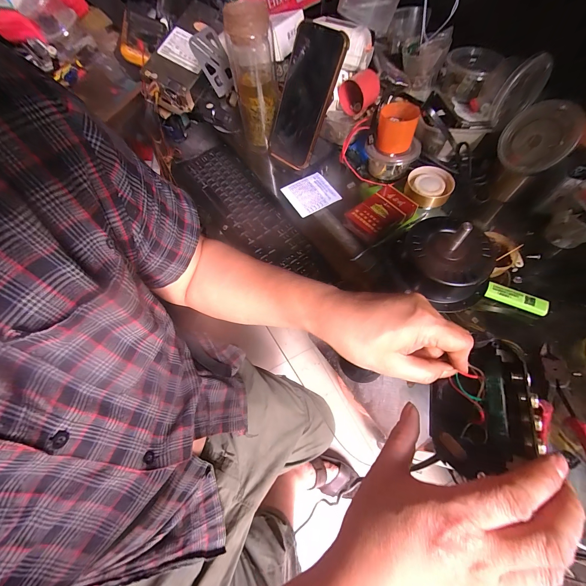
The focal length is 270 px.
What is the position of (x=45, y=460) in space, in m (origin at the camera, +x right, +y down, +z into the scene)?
(-0.200, 0.135, 0.218)

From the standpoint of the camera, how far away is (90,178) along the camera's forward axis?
20.5 centimetres

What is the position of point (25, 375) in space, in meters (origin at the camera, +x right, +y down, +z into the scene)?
(-0.192, 0.059, 0.193)

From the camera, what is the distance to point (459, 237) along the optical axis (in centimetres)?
25.7

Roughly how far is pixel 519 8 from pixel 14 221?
1.949ft

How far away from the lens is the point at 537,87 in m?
0.367

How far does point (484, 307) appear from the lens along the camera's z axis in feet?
1.105

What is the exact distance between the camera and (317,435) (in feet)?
1.928

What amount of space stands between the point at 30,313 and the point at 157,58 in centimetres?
58.9

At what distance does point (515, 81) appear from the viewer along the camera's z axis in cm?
33.7

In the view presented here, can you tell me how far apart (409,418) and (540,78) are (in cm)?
46.7

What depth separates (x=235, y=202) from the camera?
57.8 centimetres

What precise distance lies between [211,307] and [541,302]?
405 millimetres

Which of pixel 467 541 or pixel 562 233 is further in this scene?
pixel 562 233

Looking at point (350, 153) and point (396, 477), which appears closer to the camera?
point (396, 477)

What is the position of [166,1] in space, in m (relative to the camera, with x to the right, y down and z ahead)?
(-0.302, -0.693, 0.640)

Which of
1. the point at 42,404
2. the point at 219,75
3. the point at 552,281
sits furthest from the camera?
the point at 219,75

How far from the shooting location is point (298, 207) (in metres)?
0.418

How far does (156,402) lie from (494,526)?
0.312 meters

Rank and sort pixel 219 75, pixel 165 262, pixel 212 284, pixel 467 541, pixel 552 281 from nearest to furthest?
pixel 467 541 < pixel 165 262 < pixel 212 284 < pixel 552 281 < pixel 219 75

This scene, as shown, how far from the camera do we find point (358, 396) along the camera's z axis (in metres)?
0.405

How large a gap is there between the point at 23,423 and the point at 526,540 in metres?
0.337

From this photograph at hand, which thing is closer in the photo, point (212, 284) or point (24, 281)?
point (24, 281)
